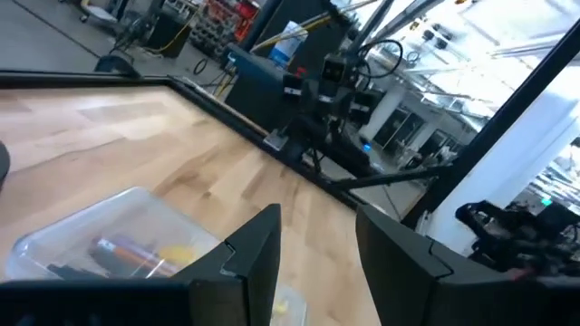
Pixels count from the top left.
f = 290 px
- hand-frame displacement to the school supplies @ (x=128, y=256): 164 mm left / 117 mm down / 129 mm forward
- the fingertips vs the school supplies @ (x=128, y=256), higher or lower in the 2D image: higher
